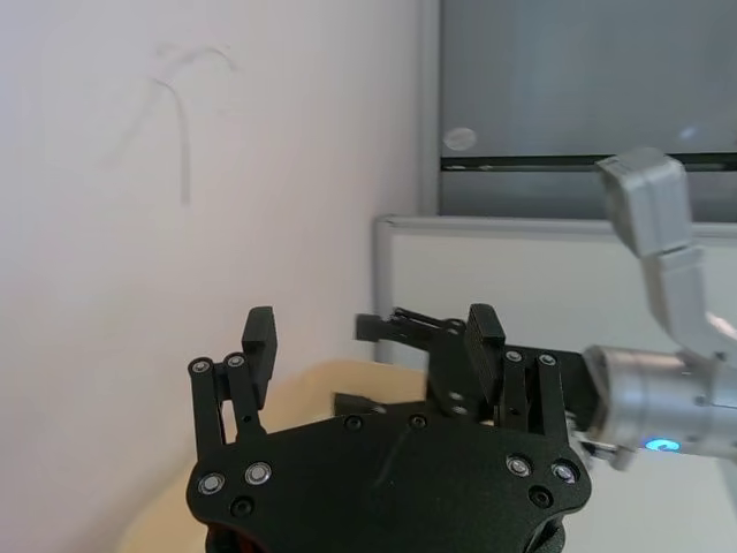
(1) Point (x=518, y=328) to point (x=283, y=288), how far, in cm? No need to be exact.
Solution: About 40 centimeters
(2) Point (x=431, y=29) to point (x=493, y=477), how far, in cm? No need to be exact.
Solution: About 94 centimeters
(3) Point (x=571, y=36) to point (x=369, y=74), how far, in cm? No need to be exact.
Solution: About 38 centimeters
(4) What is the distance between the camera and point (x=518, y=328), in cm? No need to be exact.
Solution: About 75 centimeters
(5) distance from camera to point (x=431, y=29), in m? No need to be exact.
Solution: About 0.87 meters
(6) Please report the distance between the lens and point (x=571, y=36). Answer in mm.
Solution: About 796 millimeters
